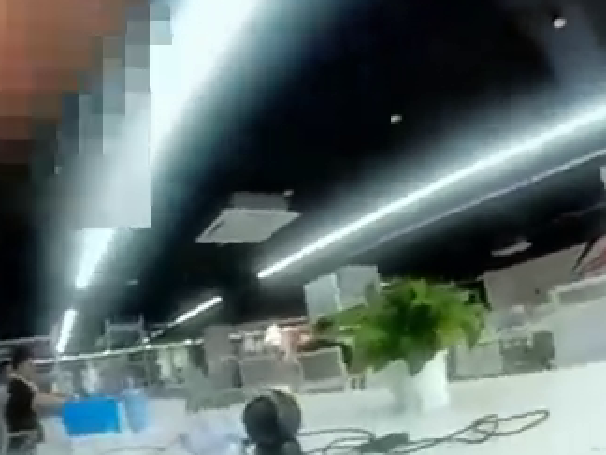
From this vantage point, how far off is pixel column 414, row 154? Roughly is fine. Approximately 3.7 meters.
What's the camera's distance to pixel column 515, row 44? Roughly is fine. Approximately 2.4 meters.
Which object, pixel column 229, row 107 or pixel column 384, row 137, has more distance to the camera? Pixel column 384, row 137.
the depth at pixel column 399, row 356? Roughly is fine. Approximately 0.8 meters.
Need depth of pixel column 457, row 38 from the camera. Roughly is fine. Approximately 2.4 meters.
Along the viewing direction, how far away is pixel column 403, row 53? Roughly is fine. Approximately 2.5 meters.
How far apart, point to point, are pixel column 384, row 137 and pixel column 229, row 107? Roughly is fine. Approximately 1.4 meters.
